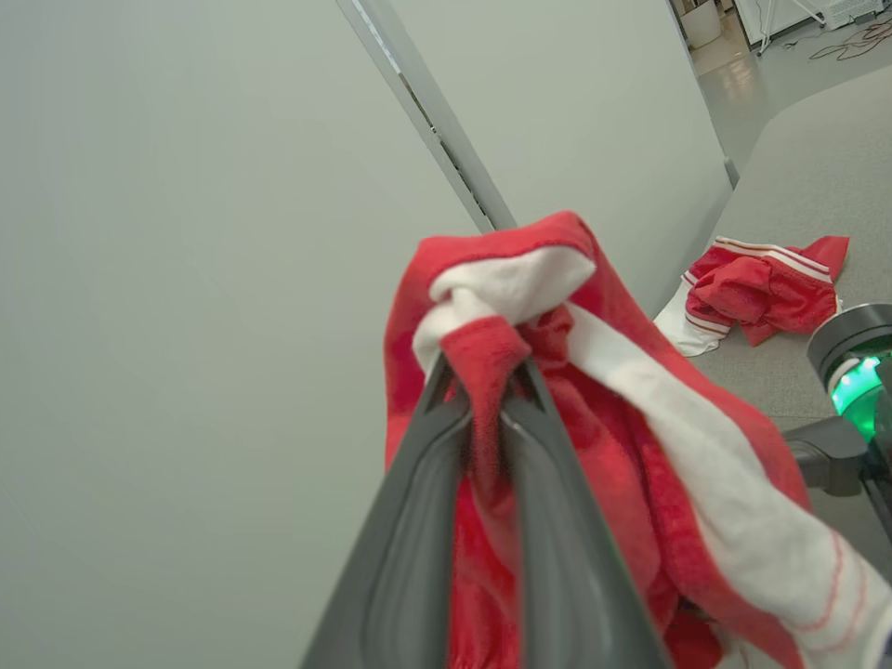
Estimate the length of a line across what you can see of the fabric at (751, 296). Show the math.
Real size ≈ 12.1 cm
Edge pixels: (751, 244), (752, 345)
Apparent size = √((752 - 751)² + (345 - 244)²) = 101 px
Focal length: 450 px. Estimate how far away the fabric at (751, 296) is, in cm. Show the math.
Depth = focal length · real size / apparent size = 450 · 12.1 / 101 = 53.9 cm
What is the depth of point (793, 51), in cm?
280.4
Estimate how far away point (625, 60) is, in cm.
107.1
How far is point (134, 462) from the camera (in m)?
0.442
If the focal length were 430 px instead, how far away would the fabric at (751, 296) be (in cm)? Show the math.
Depth = focal length · real size / apparent size = 430 · 12.1 / 101 = 51.5 cm
